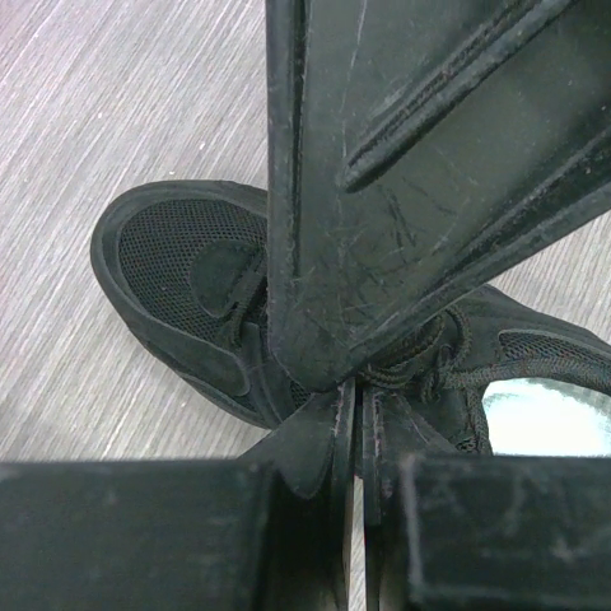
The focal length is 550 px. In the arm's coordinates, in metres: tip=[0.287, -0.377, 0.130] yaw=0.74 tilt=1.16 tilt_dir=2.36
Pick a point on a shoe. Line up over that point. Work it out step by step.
Shoe: pixel (177, 247)
Spot straight below the gripper: (354, 374)
Error right in the picture ≈ -0.073 m
Error up in the picture ≈ 0.055 m
Picture right, in the arm's axes = (cos(yaw), sin(yaw)) = (cos(0.74), sin(0.74)) = (0.738, 0.674)
Picture up, in the arm's axes = (-sin(yaw), cos(yaw)) = (-0.674, 0.738)
Move = error right × picture right + error up × picture up = -0.073 × (0.738, 0.674) + 0.055 × (-0.674, 0.738) = (-0.091, -0.009) m
Target = tip + move = (0.287, -0.377) + (-0.091, -0.009) = (0.196, -0.386) m
Distance to move = √((-0.091)² + (-0.009)²) = 0.091 m
Lined up before moving (within 0.02 m)? 0.091 ≥ 0.02, so no
